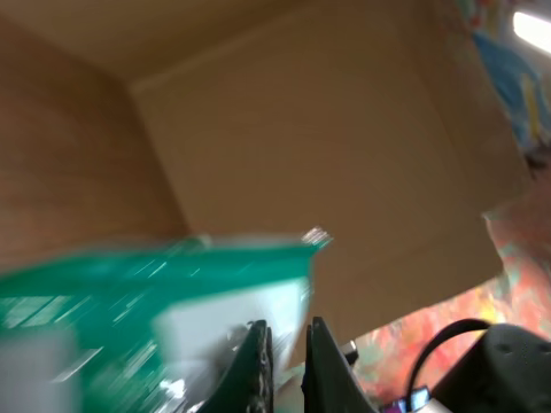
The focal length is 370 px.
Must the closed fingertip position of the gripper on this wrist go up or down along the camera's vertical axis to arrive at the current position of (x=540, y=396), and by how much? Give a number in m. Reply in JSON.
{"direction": "down", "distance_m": 0.047}

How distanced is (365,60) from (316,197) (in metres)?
0.33

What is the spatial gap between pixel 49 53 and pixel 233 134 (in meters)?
0.38

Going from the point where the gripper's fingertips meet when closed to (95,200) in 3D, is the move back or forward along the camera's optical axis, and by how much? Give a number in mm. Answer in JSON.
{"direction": "forward", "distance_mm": 484}

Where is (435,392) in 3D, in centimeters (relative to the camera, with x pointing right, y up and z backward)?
(8.4, -9.7, -18.9)

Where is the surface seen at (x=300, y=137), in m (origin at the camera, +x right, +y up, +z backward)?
(0.058, 0.160, -0.860)

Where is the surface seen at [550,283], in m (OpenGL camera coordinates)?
(1.715, -0.484, -2.224)

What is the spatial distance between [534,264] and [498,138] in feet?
6.15

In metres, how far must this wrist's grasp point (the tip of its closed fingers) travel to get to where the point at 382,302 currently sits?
0.83

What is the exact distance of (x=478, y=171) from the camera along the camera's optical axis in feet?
2.76

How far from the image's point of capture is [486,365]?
0.535 feet

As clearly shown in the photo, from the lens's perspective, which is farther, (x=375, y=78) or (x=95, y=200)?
(x=375, y=78)

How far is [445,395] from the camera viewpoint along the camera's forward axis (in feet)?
0.59

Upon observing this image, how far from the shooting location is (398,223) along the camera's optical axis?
2.816 feet

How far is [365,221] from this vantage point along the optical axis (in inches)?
33.89

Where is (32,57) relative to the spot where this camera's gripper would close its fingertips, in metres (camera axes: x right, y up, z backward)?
(-0.368, 0.258, -0.477)

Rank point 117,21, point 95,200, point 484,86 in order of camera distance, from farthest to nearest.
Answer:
point 484,86 → point 117,21 → point 95,200

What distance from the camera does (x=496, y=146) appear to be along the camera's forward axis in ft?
2.73

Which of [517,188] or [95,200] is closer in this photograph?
[95,200]

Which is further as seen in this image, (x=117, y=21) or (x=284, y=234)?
(x=284, y=234)

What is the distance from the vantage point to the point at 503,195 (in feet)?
2.76

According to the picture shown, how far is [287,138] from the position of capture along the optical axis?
0.86m

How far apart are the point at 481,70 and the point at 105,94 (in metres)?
0.82

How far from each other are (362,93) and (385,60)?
91 mm

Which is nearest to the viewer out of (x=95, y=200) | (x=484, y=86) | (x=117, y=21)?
(x=95, y=200)

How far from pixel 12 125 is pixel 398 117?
2.372ft

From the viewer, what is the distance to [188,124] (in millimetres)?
880
